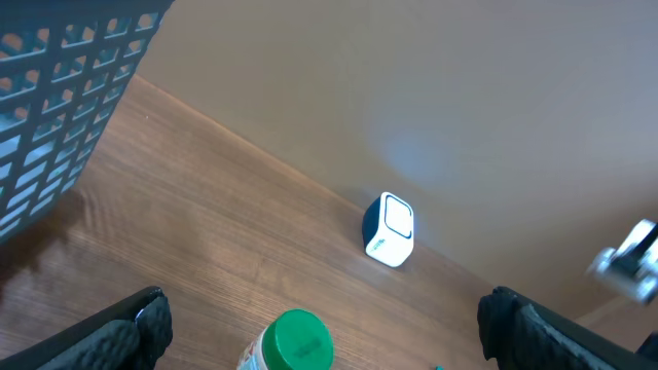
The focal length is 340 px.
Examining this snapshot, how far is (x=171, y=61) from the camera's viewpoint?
60.7cm

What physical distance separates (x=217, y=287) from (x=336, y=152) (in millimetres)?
386

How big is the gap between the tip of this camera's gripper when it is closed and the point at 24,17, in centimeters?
16.8

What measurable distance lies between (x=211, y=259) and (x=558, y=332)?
410 mm

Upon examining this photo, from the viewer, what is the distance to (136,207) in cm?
41.0

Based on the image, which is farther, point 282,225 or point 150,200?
point 282,225

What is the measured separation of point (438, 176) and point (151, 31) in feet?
1.978

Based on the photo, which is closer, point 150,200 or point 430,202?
point 150,200

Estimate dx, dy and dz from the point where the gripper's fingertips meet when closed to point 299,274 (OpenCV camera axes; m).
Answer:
(-0.044, 0.099, 0.400)

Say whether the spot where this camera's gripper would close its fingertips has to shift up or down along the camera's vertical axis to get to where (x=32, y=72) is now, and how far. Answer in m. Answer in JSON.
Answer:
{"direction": "up", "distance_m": 0.090}

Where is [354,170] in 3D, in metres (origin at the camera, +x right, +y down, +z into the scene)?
(0.052, -0.034, 0.718)

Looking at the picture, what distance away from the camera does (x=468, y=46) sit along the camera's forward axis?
0.578 m

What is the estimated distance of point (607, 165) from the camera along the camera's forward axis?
0.694 metres

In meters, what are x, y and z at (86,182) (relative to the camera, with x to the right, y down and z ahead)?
(-0.290, -0.004, 0.394)

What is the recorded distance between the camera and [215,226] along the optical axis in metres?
0.465

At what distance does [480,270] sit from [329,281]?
531 mm

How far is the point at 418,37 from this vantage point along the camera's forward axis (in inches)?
22.52

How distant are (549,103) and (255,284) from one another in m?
0.618

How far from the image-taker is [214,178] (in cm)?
54.0

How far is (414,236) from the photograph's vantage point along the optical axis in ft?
2.670

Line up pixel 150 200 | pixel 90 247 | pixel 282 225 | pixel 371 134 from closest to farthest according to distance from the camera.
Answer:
pixel 90 247 → pixel 150 200 → pixel 282 225 → pixel 371 134

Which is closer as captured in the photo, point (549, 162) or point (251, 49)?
point (251, 49)

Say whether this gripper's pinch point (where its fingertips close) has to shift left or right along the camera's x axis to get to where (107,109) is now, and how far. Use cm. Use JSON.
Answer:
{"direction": "left", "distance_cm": 18.9}

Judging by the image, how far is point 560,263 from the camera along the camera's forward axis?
2.786 feet

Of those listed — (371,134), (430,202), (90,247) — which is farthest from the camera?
(430,202)

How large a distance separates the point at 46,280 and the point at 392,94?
56.0 centimetres

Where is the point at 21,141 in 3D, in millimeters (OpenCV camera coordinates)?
(-182, -26, 195)
